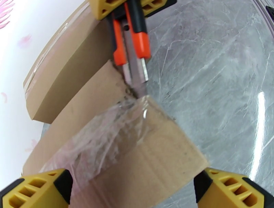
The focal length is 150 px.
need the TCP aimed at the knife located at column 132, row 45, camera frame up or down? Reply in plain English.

In the picture, up.

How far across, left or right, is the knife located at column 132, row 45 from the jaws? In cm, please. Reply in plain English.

Estimate: 0.3 cm left.

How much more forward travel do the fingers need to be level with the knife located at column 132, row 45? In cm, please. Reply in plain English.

It's 6.1 cm.

